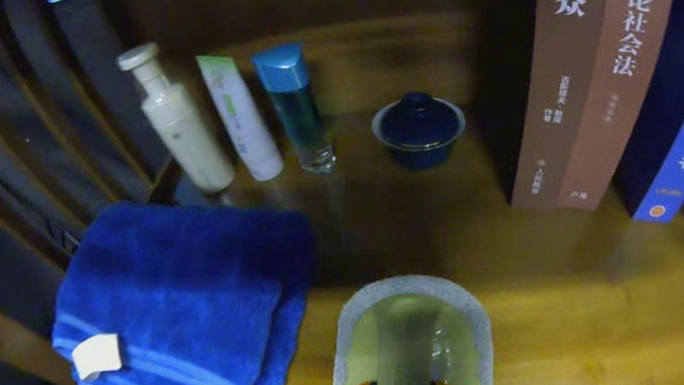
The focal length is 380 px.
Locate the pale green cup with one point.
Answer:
[410, 355]

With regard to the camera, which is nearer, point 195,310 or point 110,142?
point 195,310

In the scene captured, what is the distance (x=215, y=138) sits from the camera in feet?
1.142

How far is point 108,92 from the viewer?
312 millimetres

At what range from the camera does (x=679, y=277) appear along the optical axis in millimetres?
190

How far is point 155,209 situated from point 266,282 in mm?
119

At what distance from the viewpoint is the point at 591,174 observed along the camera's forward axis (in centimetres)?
22.8

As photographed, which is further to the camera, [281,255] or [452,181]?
[452,181]

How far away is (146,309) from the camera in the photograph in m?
0.214

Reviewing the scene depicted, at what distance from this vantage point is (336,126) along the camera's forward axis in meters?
0.402

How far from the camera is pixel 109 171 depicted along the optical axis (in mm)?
315

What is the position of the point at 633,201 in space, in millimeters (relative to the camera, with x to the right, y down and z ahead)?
(227, 0, 236)

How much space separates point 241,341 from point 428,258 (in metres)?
0.145

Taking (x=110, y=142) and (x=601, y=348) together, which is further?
(x=110, y=142)

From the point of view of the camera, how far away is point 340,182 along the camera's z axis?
340 mm

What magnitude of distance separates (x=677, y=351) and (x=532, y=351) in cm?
11.1

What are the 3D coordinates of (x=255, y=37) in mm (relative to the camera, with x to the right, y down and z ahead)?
(-90, -176, 342)

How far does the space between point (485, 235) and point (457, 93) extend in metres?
0.187
